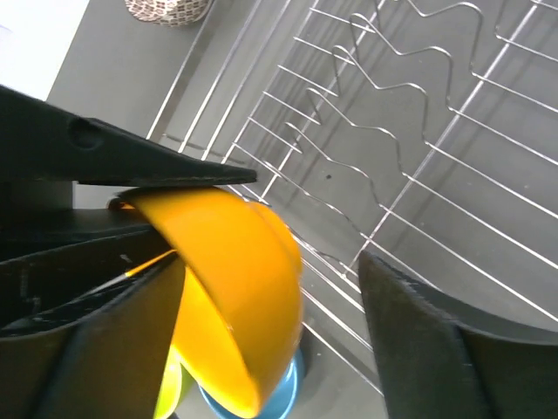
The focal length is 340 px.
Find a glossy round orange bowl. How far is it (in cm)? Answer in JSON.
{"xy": [239, 322], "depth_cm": 10.4}
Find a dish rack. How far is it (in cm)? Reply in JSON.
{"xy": [398, 130], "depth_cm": 30.6}
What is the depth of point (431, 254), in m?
0.288
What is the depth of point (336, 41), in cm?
33.5
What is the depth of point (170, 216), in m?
0.111
